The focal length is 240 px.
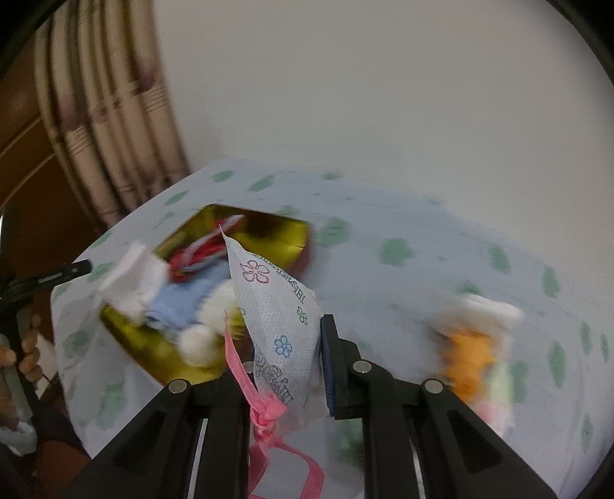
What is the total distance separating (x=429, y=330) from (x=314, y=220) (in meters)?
0.24

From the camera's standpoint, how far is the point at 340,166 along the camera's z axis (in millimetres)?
452

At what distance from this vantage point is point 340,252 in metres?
0.33

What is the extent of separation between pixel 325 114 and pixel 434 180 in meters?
0.24

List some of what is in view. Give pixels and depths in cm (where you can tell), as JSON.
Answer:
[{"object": "gold-lined box", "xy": [269, 234], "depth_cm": 33.5}, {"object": "pink ribbon", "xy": [265, 415], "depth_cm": 6.2}, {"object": "light blue cloth", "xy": [184, 299], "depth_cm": 24.4}, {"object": "white sachet", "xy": [280, 307], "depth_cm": 9.1}, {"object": "pale tablecloth", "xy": [403, 292], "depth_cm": 28.1}, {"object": "orange plush toy", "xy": [466, 357]}]

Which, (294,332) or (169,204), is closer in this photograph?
(294,332)

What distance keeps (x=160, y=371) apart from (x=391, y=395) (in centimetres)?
26.2

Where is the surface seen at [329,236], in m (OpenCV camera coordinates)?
(0.031, -0.034, 0.357)

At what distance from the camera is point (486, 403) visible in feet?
0.54

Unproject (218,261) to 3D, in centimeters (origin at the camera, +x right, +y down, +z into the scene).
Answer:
(-11.1, 0.3, 27.9)

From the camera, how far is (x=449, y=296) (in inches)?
10.55

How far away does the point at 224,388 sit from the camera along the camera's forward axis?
66mm

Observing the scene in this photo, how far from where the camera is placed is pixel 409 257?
1.044ft

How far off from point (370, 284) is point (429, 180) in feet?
0.77

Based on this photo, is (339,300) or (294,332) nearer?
(294,332)

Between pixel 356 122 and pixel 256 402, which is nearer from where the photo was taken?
pixel 256 402

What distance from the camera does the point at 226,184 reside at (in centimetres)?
49.3

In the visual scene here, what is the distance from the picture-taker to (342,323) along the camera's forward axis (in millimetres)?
259
